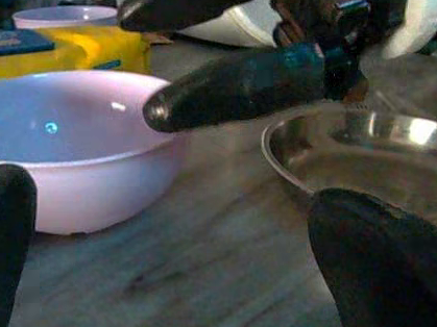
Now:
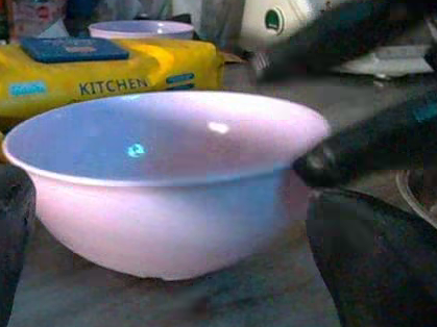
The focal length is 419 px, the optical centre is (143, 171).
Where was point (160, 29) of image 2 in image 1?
[85, 15]
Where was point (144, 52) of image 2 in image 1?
[70, 41]
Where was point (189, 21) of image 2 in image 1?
[114, 5]
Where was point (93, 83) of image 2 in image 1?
hidden
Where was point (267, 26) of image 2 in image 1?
hidden
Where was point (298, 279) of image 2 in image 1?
[221, 250]
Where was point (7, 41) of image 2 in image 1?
out of view
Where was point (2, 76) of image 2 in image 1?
out of view
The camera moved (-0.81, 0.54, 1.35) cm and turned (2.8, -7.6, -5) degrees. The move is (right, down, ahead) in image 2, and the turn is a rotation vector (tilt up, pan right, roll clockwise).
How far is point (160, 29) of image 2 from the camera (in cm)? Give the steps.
In image 1: (85, 15)
Lens distortion: small
Without the rotation = (85, 15) rotated by (-2.8, 7.6, 5) degrees = (154, 37)
Disparity in y = 37 - 29 = 8 px, too small to triangulate
Depth by eye ≈ 59.8 cm
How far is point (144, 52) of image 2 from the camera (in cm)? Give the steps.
In image 1: (70, 41)
Lens distortion: small
Without the rotation = (70, 41) rotated by (-2.8, 7.6, 5) degrees = (137, 61)
Disparity in y = 61 - 52 = 9 px, too small to triangulate
Depth by eye ≈ 40.6 cm
